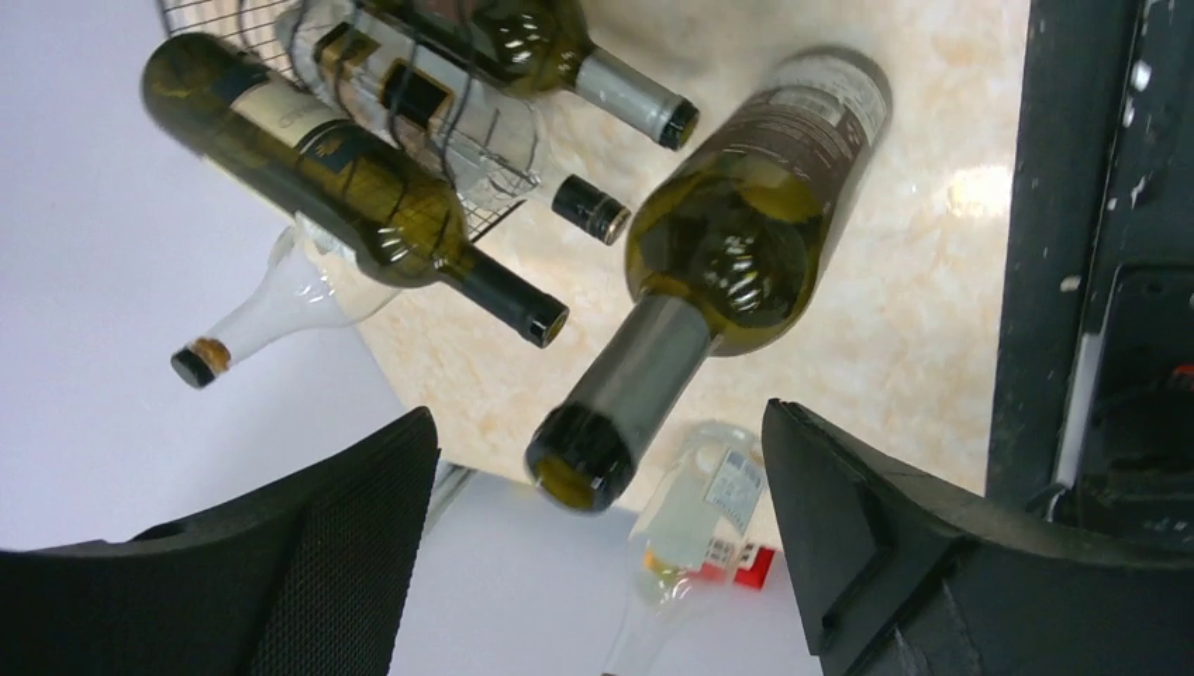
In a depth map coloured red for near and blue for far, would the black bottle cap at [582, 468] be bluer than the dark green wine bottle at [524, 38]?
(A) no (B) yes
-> (A)
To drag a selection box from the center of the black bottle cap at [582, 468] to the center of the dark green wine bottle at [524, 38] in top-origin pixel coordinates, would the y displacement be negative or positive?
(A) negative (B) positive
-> (A)
